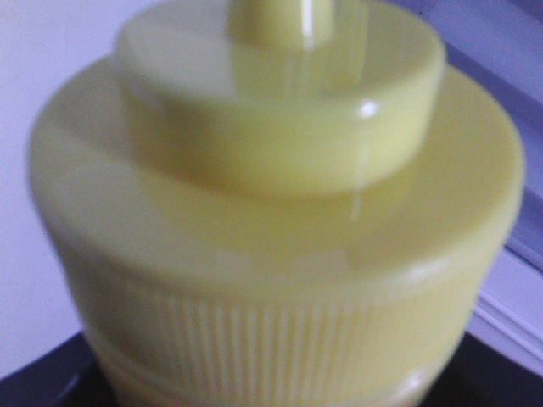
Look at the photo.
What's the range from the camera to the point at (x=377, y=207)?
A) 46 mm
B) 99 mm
B
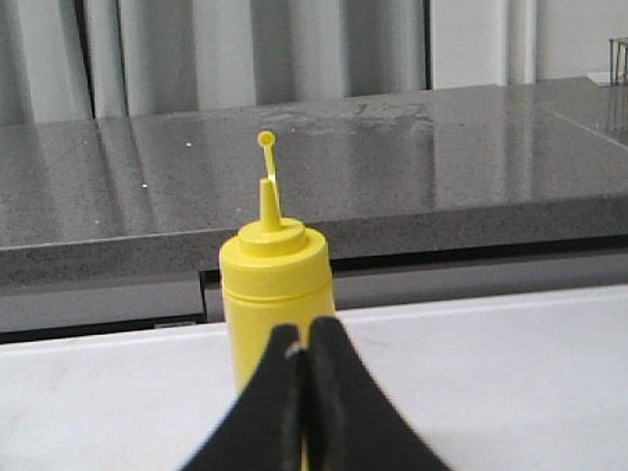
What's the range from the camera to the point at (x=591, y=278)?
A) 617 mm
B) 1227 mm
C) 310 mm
A
